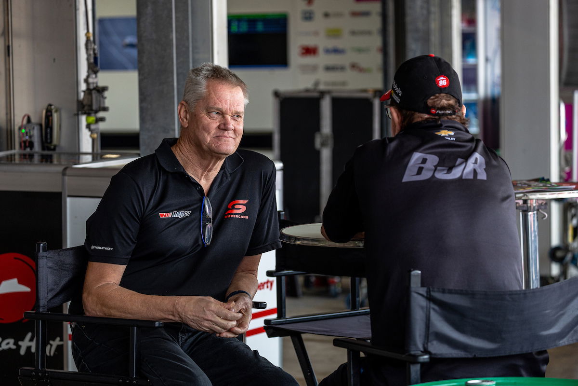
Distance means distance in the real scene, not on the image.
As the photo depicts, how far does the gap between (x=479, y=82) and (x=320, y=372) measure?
10.1m

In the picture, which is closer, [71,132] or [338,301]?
[71,132]

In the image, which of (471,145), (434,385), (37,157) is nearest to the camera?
(434,385)

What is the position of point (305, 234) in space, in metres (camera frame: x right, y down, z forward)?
(0.04, 0.11, 3.90)

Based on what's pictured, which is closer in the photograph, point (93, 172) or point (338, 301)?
point (93, 172)

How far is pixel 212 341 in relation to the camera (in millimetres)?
3785

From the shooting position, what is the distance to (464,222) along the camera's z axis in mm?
2979

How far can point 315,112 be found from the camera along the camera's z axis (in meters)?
13.0

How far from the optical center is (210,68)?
3857 mm

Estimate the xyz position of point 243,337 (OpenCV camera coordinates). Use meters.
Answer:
(-0.12, 0.40, 4.11)

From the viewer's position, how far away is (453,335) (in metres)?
2.84

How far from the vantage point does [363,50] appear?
18.8 m

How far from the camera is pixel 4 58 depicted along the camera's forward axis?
23.6 feet

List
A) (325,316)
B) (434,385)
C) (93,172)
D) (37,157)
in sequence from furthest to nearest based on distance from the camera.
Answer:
1. (37,157)
2. (93,172)
3. (325,316)
4. (434,385)

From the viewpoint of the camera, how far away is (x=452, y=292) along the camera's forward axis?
9.14 feet

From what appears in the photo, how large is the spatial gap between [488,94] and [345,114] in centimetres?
429

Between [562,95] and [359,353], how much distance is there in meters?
8.95

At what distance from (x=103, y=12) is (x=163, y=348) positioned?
54.8 ft

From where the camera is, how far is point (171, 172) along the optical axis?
3.72 metres

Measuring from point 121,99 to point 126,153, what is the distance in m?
13.2

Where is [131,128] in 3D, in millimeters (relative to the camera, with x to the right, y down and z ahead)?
(-2122, -872, 19937)

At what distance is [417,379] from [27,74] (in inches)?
186
